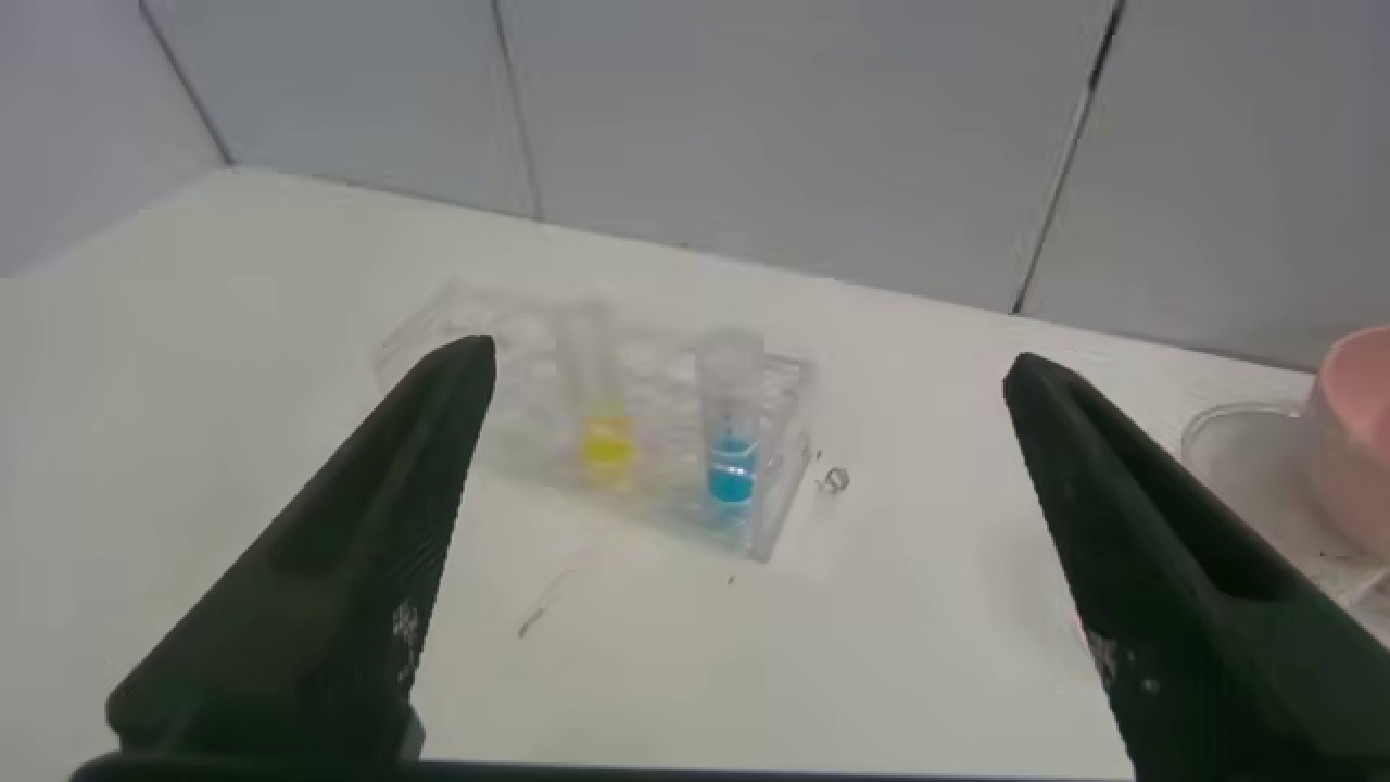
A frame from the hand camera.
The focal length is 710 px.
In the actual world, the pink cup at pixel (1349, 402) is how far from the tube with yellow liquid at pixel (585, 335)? 45.3 centimeters
